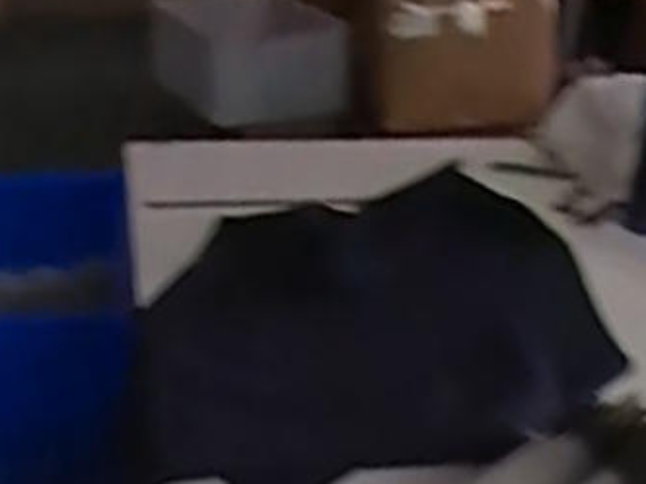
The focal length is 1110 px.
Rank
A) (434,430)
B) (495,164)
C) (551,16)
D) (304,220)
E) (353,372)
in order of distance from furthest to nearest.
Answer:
(551,16) → (495,164) → (304,220) → (353,372) → (434,430)

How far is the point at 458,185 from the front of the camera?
1368 mm

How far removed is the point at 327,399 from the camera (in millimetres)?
1041

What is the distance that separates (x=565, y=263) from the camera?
1.122m

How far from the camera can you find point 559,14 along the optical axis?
254.9 cm

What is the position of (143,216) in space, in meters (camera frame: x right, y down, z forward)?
(-0.213, -0.030, 1.300)

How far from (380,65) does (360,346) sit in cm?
140.2

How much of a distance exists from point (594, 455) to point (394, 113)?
1868 mm

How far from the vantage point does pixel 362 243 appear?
117.2 cm

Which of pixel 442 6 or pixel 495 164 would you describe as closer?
pixel 495 164

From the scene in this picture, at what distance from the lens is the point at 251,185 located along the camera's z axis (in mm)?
1358

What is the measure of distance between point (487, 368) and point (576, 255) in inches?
13.35

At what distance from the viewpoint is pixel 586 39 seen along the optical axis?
2.765 m

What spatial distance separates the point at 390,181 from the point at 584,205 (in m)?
0.233

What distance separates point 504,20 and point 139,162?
1.323m

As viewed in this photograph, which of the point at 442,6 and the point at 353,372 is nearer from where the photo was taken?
the point at 353,372

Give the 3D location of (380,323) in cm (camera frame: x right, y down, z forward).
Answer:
(5.6, 8.0, 108.6)

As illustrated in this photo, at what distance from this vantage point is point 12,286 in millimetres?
1945

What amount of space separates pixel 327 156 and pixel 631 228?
14.58 inches

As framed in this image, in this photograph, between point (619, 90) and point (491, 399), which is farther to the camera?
point (619, 90)

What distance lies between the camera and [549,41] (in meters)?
2.591

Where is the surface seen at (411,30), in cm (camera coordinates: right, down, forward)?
(18.1, -43.6, 229.9)

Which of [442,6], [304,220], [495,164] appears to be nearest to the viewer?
[304,220]
